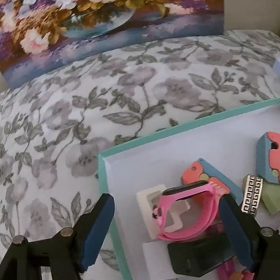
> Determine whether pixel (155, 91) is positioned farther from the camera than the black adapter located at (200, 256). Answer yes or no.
Yes.
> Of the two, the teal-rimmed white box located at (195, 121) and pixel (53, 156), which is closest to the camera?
The teal-rimmed white box located at (195, 121).
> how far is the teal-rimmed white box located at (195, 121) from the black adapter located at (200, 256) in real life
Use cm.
14.8 cm.
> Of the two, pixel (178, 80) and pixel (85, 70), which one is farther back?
Pixel (85, 70).
